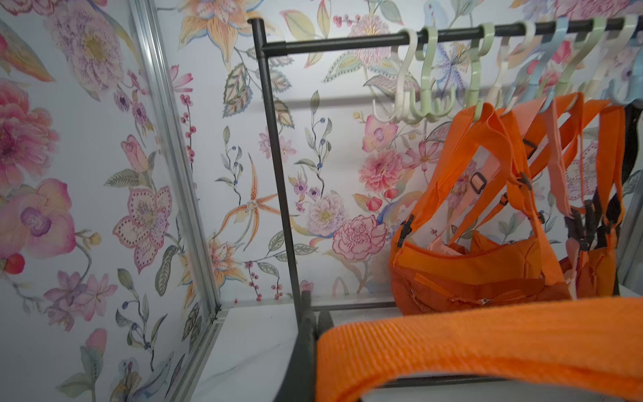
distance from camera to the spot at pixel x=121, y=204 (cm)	40
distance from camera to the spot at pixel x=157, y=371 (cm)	46
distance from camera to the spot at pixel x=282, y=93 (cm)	53
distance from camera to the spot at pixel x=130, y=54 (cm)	44
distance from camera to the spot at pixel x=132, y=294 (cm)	42
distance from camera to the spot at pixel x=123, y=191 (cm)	41
